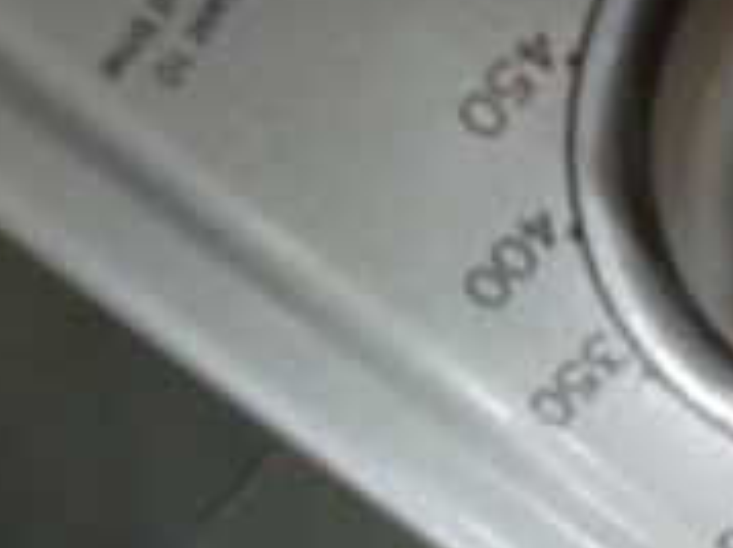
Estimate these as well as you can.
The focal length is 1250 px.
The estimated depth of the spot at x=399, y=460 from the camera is 7.5 cm.
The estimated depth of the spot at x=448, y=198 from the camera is 6.9 cm.
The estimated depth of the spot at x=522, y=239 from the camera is 7.0 cm.
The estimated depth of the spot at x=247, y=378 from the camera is 7.3 cm.
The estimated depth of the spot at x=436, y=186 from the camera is 6.9 cm.
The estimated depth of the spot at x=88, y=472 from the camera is 45.8 cm.
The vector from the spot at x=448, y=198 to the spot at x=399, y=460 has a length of 1.7 cm.
